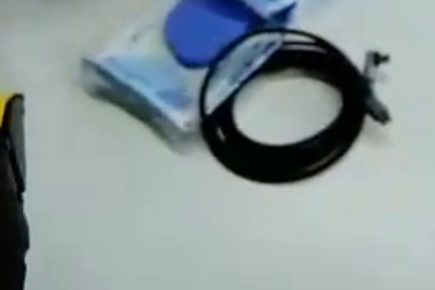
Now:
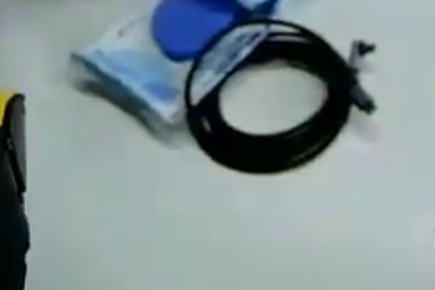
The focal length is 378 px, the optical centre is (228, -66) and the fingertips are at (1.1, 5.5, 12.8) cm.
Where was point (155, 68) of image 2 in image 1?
[168, 75]
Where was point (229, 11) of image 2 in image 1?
[244, 19]
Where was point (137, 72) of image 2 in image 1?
[150, 79]
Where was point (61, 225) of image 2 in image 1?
[70, 231]
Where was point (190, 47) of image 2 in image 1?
[205, 54]
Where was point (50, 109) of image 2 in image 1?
[60, 114]
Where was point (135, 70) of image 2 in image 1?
[148, 77]
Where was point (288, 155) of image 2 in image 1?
[302, 165]
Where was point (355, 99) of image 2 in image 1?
[370, 109]
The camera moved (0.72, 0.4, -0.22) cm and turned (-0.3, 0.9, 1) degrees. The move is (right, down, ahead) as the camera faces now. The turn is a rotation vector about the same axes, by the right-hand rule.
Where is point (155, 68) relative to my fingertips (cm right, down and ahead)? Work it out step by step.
In image 1: (168, 75)
Lens distortion: too large to triangulate
Estimated depth ≈ 26.0 cm
Right of the camera ≈ -5.3 cm
Down from the camera ≈ 9.8 cm
From the fingertips = (right, down, depth) − fingertips = (-5.3, 9.8, 26.0) − (1.1, 5.5, 12.8) = (-6.4, 4.3, 13.2) cm
Between the fingers? no
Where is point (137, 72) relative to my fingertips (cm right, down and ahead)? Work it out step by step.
In image 1: (150, 79)
Lens distortion: too large to triangulate
Estimated depth ≈ 25.3 cm
Right of the camera ≈ -6.5 cm
Down from the camera ≈ 9.8 cm
From the fingertips = (right, down, depth) − fingertips = (-6.5, 9.8, 25.3) − (1.1, 5.5, 12.8) = (-7.6, 4.3, 12.5) cm
Between the fingers? no
